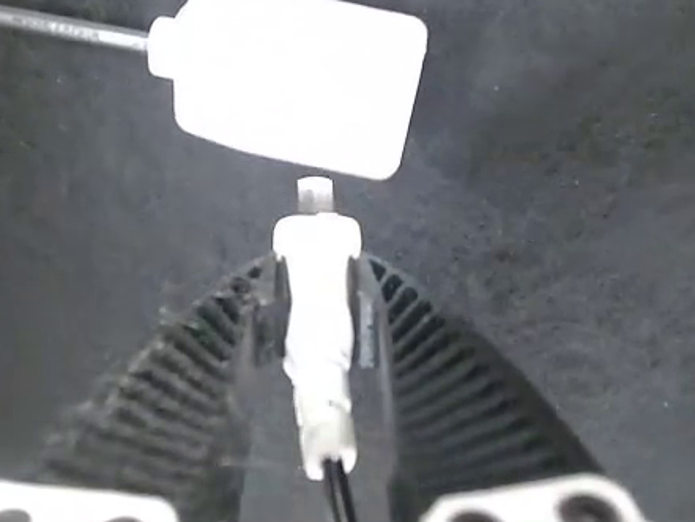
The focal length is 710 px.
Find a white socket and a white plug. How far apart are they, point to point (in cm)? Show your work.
White socket: pixel (293, 79), depth ≈ 14.0 cm
White plug: pixel (317, 305), depth ≈ 12.4 cm
Gap across the image ≈ 4.2 cm
Depth gap = 14.0 − 12.4 = 1.6 cm
Straight-line distance = √(gap across the image² + depth gap²) = √(4.2² + 1.6²) = 4.5 cm
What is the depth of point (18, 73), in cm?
16.6
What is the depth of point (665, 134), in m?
0.163
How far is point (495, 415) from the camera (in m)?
0.091
